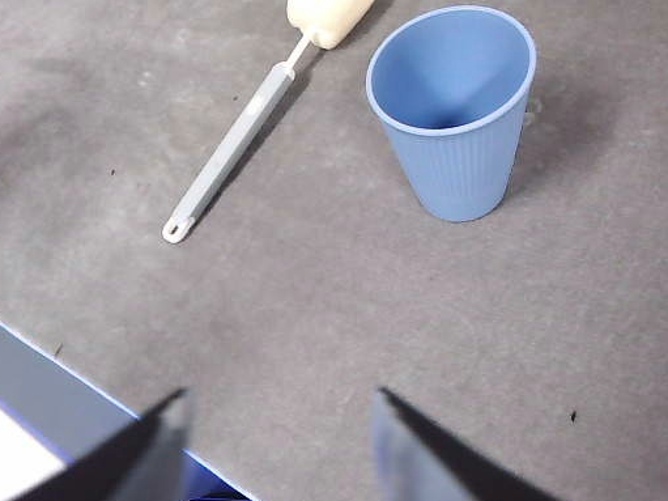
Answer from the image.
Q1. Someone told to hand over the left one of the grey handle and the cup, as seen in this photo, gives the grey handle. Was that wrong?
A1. No

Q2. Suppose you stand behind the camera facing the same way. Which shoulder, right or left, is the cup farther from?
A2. Left

